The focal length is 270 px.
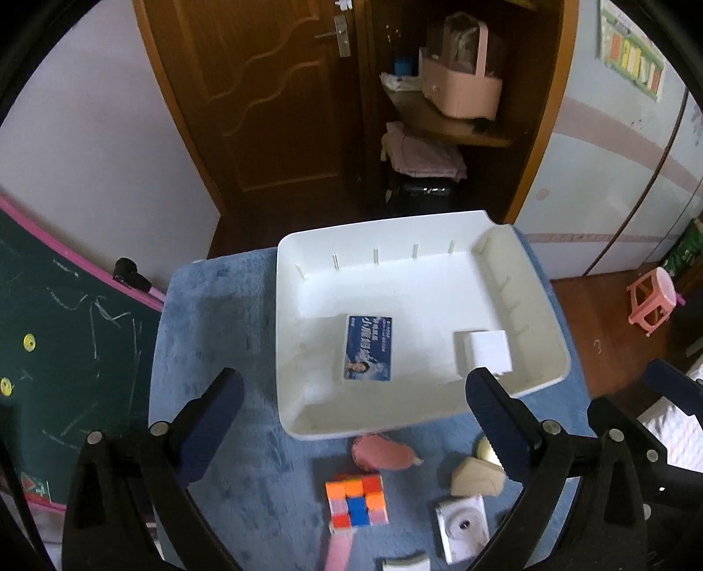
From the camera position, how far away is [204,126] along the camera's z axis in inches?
35.96

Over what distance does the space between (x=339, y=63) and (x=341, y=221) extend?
777mm

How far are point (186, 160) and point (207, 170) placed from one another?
5.56 inches

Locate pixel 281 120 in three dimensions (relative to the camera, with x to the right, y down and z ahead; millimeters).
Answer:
(-307, -755, 969)

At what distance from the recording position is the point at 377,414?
11.62 inches

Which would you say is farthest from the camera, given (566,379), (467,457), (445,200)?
(445,200)

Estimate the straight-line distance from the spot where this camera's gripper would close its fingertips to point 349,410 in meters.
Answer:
0.199

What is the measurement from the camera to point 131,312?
43.2 cm

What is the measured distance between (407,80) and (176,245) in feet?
3.625

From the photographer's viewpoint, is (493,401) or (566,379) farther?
(566,379)

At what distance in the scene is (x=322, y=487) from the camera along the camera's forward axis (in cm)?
25.5

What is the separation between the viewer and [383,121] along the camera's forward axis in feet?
3.234

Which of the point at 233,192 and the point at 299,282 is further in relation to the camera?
the point at 233,192

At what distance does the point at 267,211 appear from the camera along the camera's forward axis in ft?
4.609

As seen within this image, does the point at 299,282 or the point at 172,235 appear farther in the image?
the point at 172,235

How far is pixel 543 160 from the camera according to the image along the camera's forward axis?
1.710 ft

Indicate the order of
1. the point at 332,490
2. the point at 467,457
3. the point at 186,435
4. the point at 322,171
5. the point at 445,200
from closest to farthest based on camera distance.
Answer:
the point at 186,435 → the point at 332,490 → the point at 467,457 → the point at 445,200 → the point at 322,171

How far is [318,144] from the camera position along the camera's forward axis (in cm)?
110.1

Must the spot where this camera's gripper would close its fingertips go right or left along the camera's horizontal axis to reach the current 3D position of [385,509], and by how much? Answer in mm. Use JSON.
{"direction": "right", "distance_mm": 32}

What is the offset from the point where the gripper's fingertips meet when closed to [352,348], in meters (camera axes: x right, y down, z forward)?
(0.000, 0.029, 0.176)

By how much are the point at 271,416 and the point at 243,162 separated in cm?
122.3

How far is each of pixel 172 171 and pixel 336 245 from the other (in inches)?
40.47

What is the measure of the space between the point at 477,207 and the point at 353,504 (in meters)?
0.936

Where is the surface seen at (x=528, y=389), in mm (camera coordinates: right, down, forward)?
(176, 95, 216)

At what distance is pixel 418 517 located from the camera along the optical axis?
22.6 cm

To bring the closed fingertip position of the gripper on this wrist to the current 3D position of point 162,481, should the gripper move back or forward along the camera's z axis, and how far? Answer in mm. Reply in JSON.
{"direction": "back", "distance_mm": 88}

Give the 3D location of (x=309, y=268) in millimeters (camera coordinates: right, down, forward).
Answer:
(-61, -37, 384)
